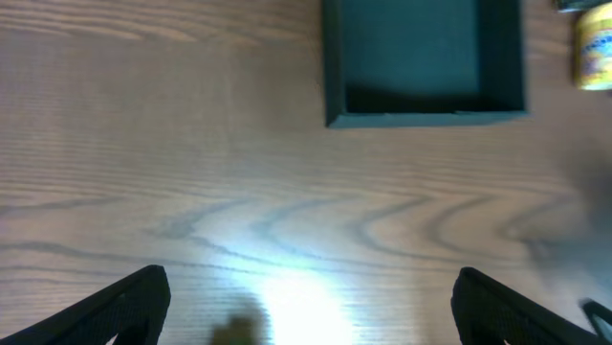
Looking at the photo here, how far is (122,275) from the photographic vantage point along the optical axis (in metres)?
0.352

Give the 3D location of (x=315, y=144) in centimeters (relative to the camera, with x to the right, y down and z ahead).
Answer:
(0.9, -3.5, 37.3)

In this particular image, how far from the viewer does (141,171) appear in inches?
13.91

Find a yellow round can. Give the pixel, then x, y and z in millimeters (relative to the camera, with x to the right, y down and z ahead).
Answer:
[596,48], at (345, -149, 368)

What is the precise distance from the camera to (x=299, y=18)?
37.0 centimetres

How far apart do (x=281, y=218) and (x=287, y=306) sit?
106 mm

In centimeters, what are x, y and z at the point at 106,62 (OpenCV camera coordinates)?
(-22.9, -12.5, 34.9)

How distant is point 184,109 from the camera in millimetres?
358

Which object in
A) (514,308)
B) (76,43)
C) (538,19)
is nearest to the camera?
(514,308)

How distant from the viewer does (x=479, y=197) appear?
39.4 centimetres

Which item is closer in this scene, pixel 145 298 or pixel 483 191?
pixel 145 298

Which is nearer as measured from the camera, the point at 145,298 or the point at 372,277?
the point at 145,298

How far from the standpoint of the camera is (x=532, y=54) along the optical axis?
15.75 inches

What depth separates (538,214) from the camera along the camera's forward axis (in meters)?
0.402

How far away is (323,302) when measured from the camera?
375 mm

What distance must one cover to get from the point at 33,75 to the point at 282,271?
1.170ft

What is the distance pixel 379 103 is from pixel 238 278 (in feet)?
0.882

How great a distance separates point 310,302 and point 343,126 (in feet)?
0.698
